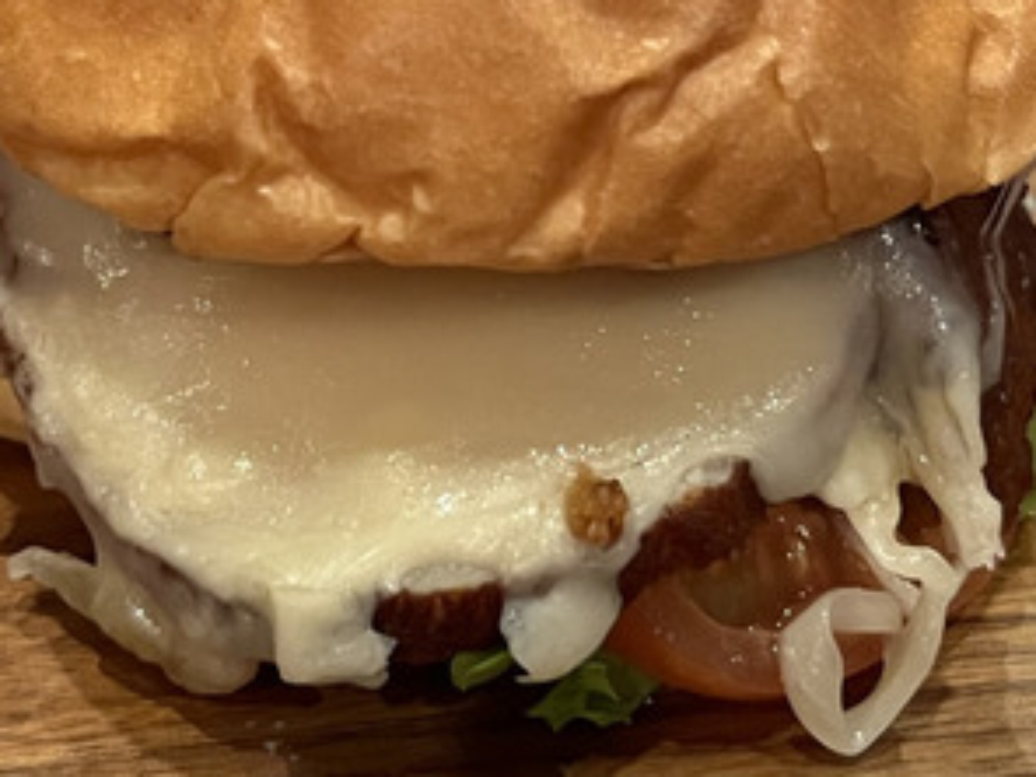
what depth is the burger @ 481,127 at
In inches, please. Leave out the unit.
12.3
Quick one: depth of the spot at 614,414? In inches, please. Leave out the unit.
12.9
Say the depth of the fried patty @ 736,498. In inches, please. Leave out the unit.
12.9
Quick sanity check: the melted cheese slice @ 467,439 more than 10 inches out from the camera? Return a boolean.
true
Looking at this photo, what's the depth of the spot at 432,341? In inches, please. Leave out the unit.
12.9
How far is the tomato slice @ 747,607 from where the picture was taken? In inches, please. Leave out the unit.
13.2
